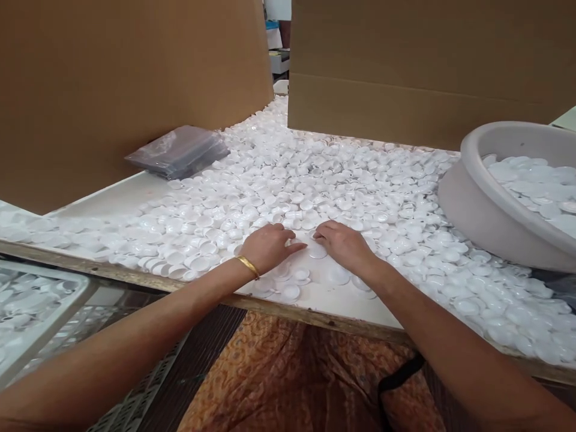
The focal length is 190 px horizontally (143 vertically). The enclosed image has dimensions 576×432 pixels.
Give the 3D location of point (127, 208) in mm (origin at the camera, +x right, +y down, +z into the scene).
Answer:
(-366, -24, 463)

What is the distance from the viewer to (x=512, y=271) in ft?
1.043

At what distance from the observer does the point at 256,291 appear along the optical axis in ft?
1.071

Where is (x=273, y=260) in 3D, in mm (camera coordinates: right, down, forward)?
(-21, 87, 282)

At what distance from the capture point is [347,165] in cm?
49.0

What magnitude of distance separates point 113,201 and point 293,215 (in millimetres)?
448

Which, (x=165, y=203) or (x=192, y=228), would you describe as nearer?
(x=192, y=228)

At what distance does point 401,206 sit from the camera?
43.4 centimetres

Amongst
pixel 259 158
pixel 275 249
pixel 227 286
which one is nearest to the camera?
pixel 227 286

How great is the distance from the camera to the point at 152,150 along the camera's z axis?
48.3cm

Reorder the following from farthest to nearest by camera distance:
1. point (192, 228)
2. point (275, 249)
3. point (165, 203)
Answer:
point (165, 203) > point (192, 228) > point (275, 249)

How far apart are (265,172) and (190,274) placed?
35.2 centimetres

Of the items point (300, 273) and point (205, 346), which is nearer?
point (300, 273)

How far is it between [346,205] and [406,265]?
201 millimetres

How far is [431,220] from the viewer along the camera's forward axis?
14.89 inches

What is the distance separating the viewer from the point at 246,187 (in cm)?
47.4

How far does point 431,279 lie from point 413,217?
0.171 metres

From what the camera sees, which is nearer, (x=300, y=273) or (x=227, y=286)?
(x=227, y=286)

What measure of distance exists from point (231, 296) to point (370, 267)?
22.3cm

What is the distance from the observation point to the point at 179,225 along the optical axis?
408mm

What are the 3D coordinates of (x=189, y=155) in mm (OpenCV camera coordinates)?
(-244, -200, 487)

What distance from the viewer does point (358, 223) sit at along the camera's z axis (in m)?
0.380

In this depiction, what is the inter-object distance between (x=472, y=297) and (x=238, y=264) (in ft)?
1.285
